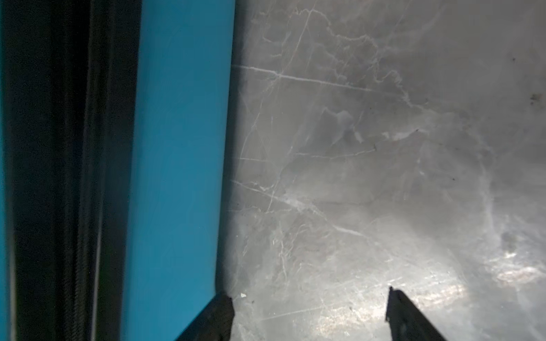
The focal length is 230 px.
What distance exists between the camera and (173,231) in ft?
0.50

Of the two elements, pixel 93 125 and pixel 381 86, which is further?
pixel 381 86

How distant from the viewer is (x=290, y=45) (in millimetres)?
180

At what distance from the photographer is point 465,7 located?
0.12 metres

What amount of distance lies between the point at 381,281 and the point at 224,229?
145 millimetres

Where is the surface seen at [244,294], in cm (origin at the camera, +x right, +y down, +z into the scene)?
(-2.5, 10.9, 22.3)

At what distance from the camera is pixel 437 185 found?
13.3 centimetres

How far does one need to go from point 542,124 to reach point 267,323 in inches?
9.37

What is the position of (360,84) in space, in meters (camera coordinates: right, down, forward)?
(0.062, -0.056, 0.154)

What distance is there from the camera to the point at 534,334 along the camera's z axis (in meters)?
0.11

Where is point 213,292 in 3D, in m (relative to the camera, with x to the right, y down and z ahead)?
(-0.046, 0.092, 0.196)

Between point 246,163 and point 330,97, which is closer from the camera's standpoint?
point 330,97

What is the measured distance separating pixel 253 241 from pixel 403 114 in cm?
15.6

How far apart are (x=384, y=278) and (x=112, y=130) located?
0.18 metres

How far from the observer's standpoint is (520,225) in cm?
11.2

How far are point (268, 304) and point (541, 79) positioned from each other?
239mm

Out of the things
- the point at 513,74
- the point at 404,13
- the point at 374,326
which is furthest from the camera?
the point at 374,326

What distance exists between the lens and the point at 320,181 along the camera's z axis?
17.5cm

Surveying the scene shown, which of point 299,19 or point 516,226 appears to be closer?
point 516,226

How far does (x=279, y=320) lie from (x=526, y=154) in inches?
8.29

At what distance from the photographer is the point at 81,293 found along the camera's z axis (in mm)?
117

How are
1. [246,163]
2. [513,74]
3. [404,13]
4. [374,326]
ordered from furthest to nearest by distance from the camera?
[246,163]
[374,326]
[404,13]
[513,74]

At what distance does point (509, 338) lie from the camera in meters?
0.12
